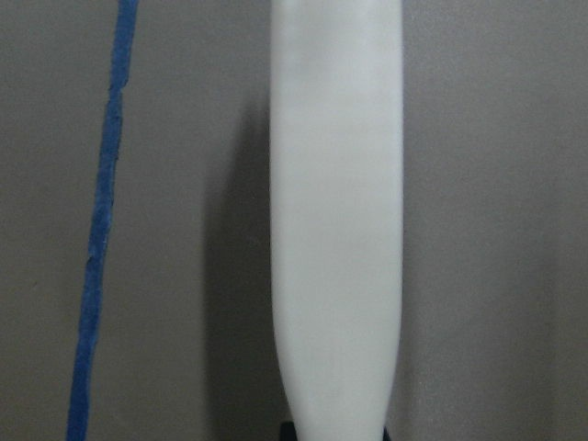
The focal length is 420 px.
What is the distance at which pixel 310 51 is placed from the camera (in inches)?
5.17

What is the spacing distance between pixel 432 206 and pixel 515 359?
8.9cm

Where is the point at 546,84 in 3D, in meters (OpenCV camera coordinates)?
(0.134, -0.071, 0.225)

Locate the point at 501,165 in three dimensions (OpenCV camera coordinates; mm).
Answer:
(108, -28, 222)

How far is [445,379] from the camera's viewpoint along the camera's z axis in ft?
0.707

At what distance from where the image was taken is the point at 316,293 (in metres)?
0.126

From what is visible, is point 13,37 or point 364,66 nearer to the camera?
point 364,66

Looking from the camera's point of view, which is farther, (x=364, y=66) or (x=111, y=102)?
(x=111, y=102)

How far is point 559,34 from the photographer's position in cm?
22.7

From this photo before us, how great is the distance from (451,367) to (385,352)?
10.7cm

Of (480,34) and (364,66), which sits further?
(480,34)

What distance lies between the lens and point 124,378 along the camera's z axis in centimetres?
21.0

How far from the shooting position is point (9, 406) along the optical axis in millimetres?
207

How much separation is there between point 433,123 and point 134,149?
15.5cm

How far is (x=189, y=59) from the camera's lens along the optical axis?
0.220m

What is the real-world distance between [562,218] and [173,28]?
226mm

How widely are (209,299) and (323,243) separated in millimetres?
106

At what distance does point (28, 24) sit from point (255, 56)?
0.118 metres

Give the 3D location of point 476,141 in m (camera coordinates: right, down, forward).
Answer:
(0.095, -0.041, 0.223)

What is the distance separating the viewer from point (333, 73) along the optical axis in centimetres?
13.1

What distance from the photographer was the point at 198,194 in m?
0.216
